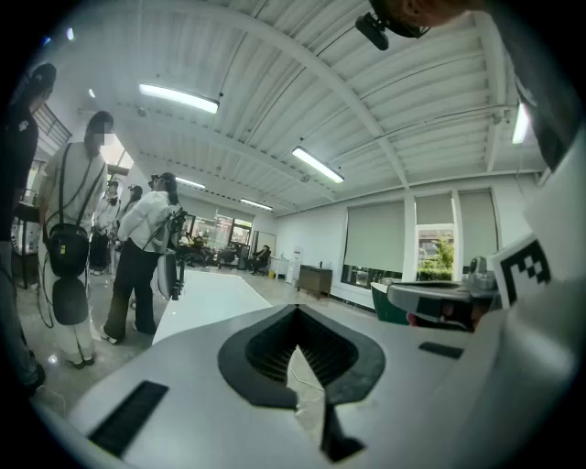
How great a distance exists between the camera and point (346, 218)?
378.3 cm

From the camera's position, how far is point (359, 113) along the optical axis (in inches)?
50.94

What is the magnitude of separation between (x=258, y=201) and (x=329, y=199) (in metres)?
2.542

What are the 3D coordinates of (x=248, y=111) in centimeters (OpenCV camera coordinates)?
(-69.5, -190.0, 165.1)

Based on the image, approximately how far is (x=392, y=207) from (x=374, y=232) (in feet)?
2.451

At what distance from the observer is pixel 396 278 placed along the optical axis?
8.472 ft

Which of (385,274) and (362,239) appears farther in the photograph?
(362,239)

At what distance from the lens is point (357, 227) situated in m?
3.539

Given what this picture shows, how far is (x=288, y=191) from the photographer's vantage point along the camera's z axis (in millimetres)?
4394

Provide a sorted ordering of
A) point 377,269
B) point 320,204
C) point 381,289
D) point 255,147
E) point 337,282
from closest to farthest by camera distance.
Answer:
point 381,289 < point 255,147 < point 377,269 < point 337,282 < point 320,204

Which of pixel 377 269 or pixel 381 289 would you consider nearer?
pixel 381 289

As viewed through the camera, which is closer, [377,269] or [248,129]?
[248,129]

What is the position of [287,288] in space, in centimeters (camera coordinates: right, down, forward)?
(-17.8, 162.8, 403.9)

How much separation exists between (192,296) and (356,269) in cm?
345.4

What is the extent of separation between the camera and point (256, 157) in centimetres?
256.5

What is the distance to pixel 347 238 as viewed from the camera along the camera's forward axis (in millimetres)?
3704

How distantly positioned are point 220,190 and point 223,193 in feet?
0.701

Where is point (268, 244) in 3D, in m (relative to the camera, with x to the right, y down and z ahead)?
(-1.022, 0.387, 5.560)

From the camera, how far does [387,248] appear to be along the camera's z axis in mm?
2869

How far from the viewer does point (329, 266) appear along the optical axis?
12.597 ft

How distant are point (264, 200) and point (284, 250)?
2155 mm

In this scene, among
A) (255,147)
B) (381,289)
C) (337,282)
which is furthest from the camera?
(337,282)

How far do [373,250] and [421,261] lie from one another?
1.142 m
